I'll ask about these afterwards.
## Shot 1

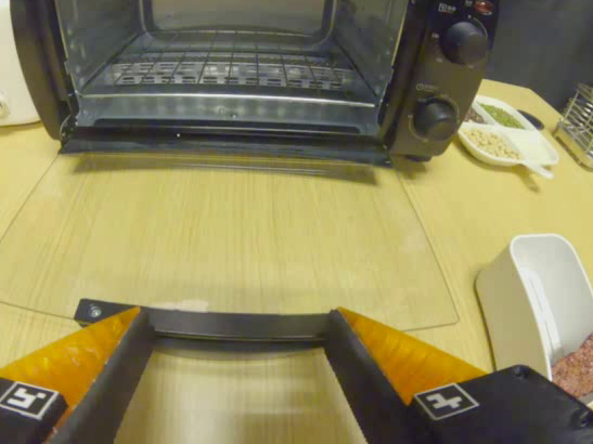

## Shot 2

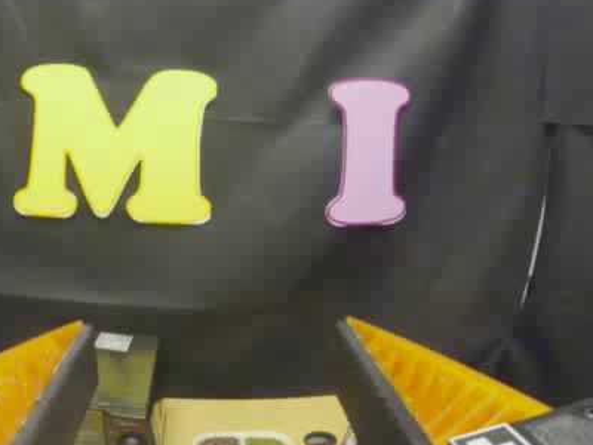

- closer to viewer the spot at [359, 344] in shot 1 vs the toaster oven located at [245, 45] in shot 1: spot at [359, 344] in shot 1
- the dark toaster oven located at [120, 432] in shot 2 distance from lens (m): 0.460
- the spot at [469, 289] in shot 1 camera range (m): 0.215
